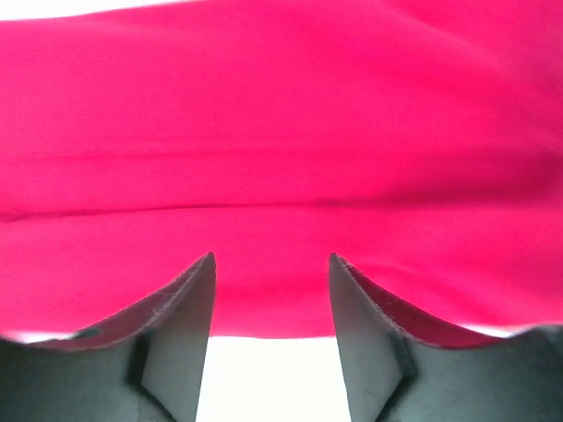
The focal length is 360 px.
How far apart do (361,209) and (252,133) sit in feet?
0.28

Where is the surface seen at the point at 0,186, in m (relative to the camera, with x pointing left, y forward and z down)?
(0.219, 0.271, -0.019)

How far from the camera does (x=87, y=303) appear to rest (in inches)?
10.67

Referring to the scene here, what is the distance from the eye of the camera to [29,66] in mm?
254

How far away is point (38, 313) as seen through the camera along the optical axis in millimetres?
278

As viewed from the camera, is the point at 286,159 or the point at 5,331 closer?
the point at 286,159

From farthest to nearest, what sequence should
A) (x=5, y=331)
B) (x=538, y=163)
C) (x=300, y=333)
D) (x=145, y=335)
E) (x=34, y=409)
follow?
1. (x=5, y=331)
2. (x=300, y=333)
3. (x=538, y=163)
4. (x=145, y=335)
5. (x=34, y=409)

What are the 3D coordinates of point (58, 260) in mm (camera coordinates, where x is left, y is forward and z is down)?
(172, 269, 38)

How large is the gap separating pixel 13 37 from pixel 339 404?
13.87 inches

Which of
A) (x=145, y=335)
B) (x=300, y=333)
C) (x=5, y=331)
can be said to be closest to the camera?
(x=145, y=335)

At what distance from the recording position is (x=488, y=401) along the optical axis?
0.04 meters

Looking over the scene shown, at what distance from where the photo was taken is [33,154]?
263mm

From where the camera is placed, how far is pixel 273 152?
0.23m

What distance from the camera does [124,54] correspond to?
0.24 metres

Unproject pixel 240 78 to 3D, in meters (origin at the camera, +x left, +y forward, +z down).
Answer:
(0.026, 0.232, -0.086)

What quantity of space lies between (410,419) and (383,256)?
16.9 cm

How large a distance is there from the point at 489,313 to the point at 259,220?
0.16 m

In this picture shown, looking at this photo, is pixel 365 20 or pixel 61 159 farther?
pixel 61 159

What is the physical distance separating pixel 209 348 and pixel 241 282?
6.1 cm

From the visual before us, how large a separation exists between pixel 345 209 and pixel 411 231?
0.142ft

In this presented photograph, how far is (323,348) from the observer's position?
248mm

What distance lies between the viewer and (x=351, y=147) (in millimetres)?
226

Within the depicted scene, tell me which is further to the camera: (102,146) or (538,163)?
(102,146)
